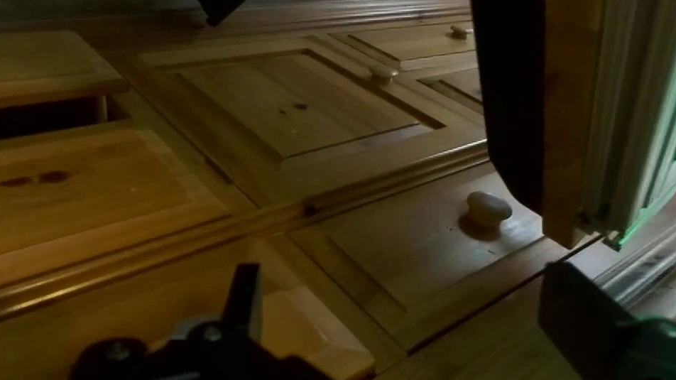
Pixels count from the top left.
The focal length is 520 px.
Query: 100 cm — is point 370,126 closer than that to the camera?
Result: Yes.
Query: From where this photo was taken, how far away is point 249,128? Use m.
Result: It's roughly 0.62 m from the lens.
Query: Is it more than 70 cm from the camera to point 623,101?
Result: No.
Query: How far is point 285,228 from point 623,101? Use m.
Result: That's roughly 0.27 m.
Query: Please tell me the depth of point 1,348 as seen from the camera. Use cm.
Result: Somewhere near 30 cm.
